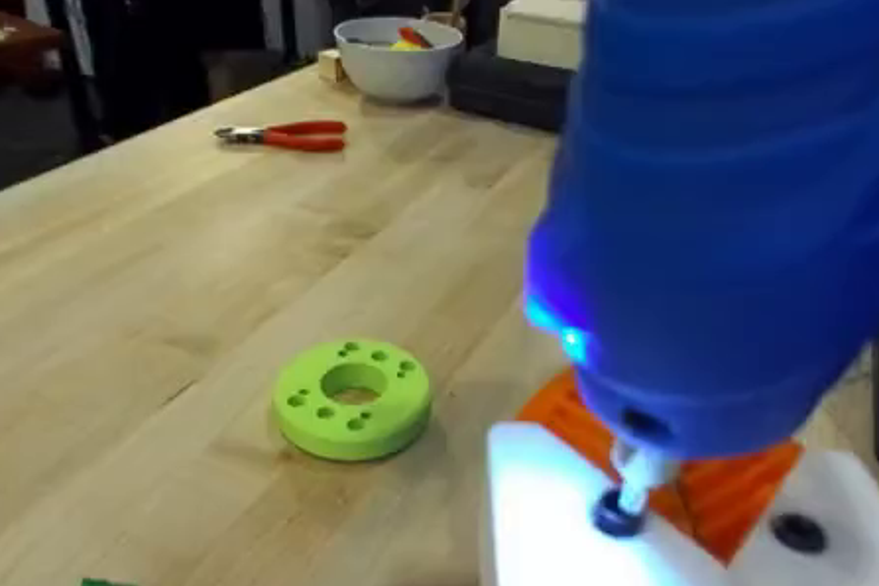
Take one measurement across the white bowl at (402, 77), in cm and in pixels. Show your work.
True size ≈ 12.5 cm
Edges: (343, 59), (451, 59)
Size in the image = 451 - 343 = 108 px
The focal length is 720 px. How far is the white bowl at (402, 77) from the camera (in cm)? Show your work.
Distance = focal length × true size / size in the image = 720 × 12.5 / 108 = 83.3 cm
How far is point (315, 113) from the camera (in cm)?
82.1
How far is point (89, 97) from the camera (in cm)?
272.8
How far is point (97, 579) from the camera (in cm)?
32.3
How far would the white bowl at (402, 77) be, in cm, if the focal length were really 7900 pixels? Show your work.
Distance = focal length × true size / size in the image = 7900 × 12.5 / 108 = 914.4 cm
